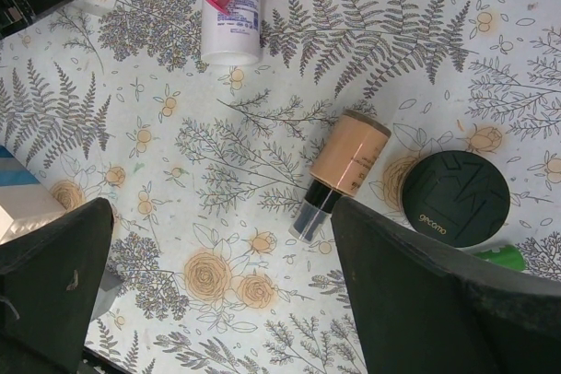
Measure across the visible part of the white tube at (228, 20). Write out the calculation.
True span ≈ 4.2 cm
Edges: (202, 21), (260, 20)
Apparent span = √((260 - 202)² + (21 - 20)²) = 58 px
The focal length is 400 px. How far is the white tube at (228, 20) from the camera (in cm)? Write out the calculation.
Depth = focal length · true span / apparent span = 400 · 4.2 / 58 = 29.0 cm
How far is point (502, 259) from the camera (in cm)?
25.3
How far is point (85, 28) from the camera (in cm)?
36.1
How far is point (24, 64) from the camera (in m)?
0.379
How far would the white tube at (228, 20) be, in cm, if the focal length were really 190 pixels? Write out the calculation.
Depth = focal length · true span / apparent span = 190 · 4.2 / 58 = 13.8 cm
